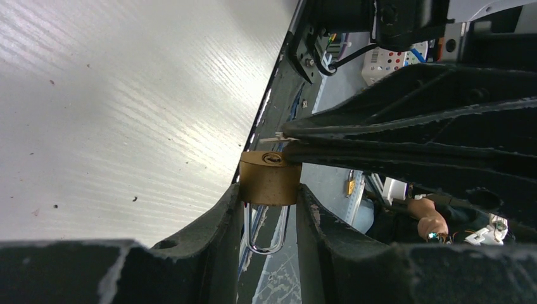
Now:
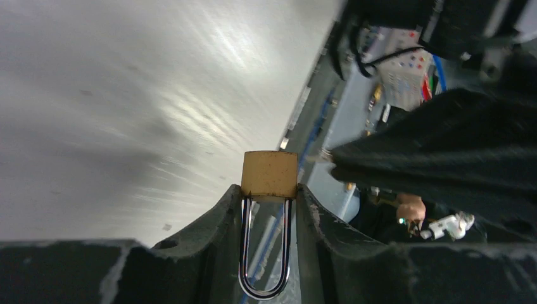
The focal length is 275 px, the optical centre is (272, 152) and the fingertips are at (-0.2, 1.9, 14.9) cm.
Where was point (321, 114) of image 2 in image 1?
[290, 114]
